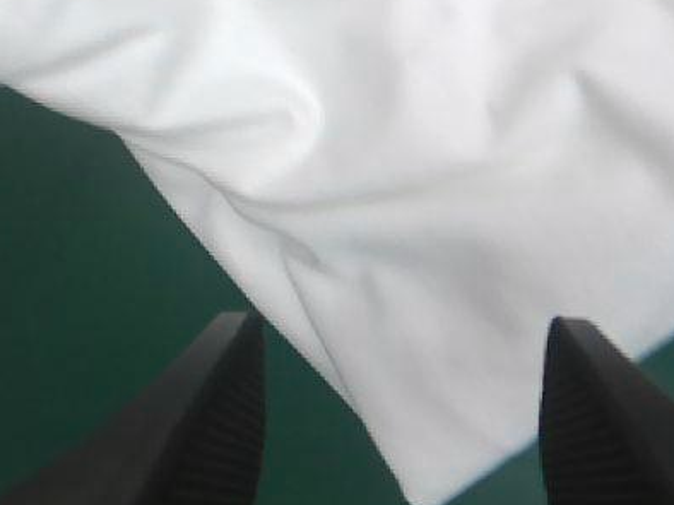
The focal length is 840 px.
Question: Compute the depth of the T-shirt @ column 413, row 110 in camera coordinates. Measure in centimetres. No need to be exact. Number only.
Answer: 25

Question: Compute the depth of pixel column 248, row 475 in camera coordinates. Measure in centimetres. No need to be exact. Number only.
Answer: 12

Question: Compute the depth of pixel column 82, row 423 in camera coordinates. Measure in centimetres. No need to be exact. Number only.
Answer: 31

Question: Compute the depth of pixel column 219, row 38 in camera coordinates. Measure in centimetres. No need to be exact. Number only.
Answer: 27

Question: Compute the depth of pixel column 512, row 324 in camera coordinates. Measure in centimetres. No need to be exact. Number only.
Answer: 24

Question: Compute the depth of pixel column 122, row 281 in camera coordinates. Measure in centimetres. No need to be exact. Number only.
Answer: 30

